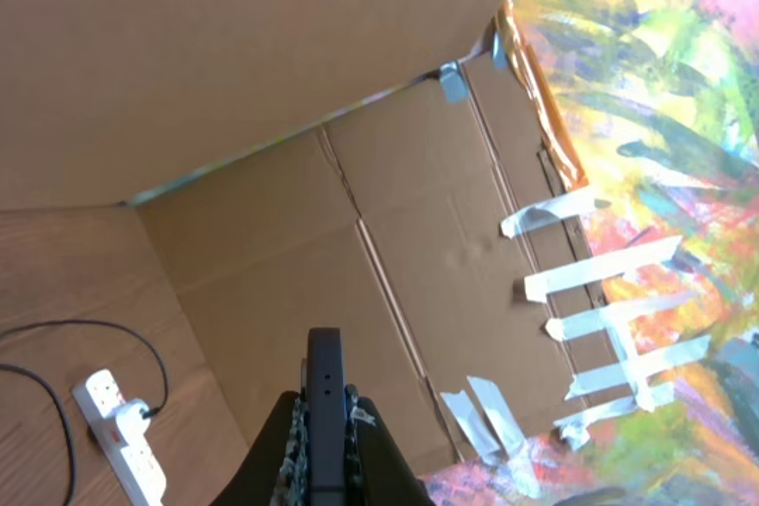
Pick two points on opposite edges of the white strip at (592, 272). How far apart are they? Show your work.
Physical size ≈ 32.0 cm
Opposite edges: (525, 292), (675, 249)
Size in the image = √((675 - 525)² + (292 - 249)²) = 156 px
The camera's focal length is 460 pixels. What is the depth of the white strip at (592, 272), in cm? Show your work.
Distance = focal length · physical size / size in the image = 460 · 32.0 / 156 = 94.4 cm
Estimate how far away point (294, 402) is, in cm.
8.7
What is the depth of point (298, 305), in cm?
99.8
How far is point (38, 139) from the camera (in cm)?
45.4
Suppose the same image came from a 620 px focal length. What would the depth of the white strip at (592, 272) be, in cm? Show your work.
Distance = focal length · physical size / size in the image = 620 · 32.0 / 156 = 127.2 cm
